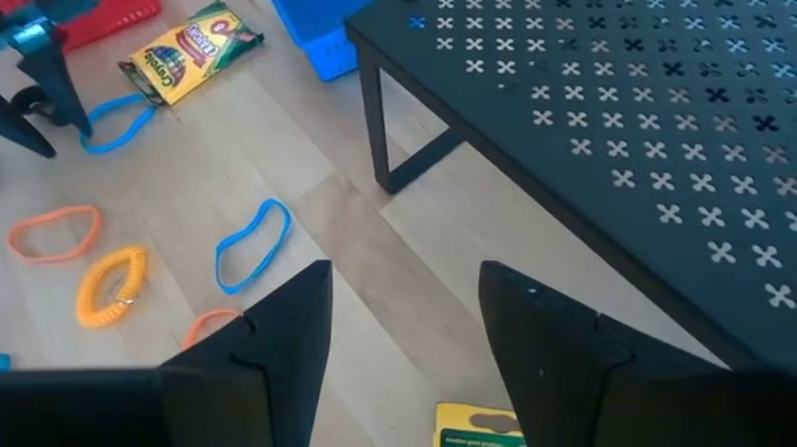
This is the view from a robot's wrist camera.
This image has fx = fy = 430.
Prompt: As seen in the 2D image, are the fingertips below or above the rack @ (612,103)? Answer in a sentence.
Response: The fingertips appear below the rack @ (612,103) in the 2D image.

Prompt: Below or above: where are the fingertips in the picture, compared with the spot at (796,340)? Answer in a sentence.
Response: In the picture, the fingertips are above the spot at (796,340).

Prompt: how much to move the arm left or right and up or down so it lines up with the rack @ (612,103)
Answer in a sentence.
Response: Lining up the fingers on the rack @ (612,103) means moving them 7.1 cm right and 3.7 cm up.

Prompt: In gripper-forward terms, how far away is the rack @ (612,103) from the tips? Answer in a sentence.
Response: Depth-wise, along the approach, the rack @ (612,103) lies in front of the fingers by 5.2 cm.

